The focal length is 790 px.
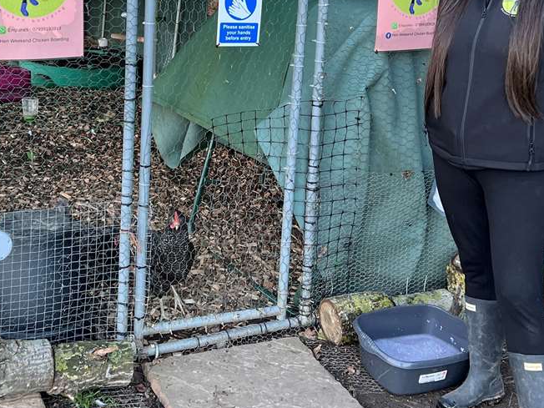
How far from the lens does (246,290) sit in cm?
416

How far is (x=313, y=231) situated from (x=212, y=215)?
1276 mm

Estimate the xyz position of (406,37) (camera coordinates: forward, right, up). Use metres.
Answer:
(3.70, 0.63, 0.78)

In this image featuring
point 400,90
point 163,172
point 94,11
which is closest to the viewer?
point 400,90

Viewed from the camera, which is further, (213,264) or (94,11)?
(94,11)

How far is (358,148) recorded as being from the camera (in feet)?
12.3

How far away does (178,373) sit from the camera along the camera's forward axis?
340 centimetres

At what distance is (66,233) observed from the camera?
3525 mm

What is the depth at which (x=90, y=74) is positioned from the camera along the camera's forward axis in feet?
22.6

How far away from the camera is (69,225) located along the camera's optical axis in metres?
3.57

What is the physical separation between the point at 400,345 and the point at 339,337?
0.27 m

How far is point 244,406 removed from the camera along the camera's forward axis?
127 inches

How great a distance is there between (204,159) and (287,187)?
191 cm

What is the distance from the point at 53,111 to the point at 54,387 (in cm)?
376

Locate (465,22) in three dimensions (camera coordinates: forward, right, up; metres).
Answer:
(2.68, 0.65, 0.61)

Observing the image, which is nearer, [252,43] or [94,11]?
[252,43]

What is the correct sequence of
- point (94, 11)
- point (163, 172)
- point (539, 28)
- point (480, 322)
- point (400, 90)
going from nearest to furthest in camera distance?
point (539, 28) → point (480, 322) → point (400, 90) → point (163, 172) → point (94, 11)

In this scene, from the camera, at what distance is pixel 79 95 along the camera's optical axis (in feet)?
22.5

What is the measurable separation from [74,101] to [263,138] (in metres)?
3.46

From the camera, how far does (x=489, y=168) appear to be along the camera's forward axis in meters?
2.71

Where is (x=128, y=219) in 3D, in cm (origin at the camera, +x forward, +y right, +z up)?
(327, -59, -6)

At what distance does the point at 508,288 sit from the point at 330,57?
1473mm
